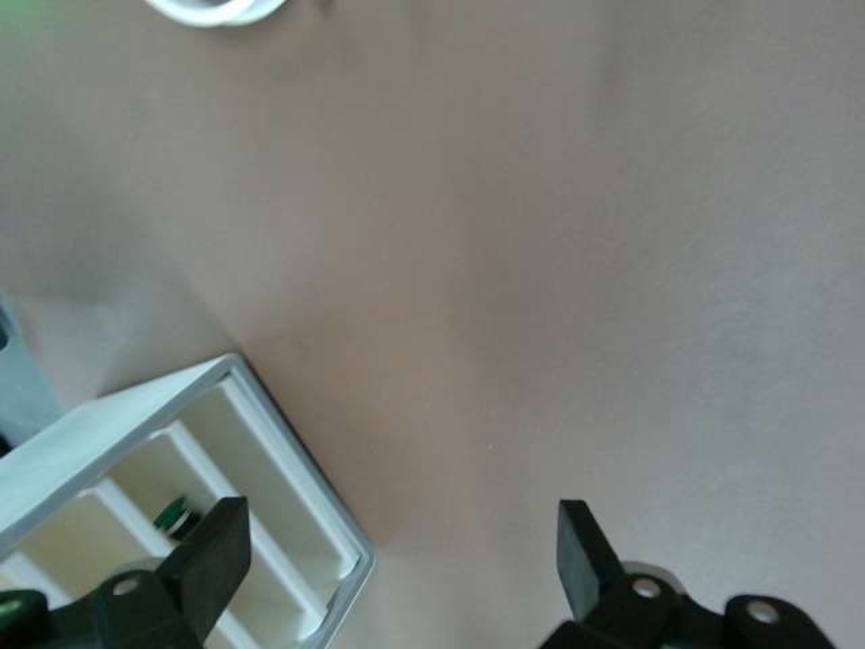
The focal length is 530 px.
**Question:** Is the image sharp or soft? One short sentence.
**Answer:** The image is somewhat soft and grainy.

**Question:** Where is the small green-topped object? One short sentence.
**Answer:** It is inside a compartment of the white and grey container.

**Question:** Do we move right or left to line up with the spot at <172, 515>?
**Answer:** Left.

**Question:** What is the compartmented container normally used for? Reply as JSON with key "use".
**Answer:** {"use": "storing and sorting items"}

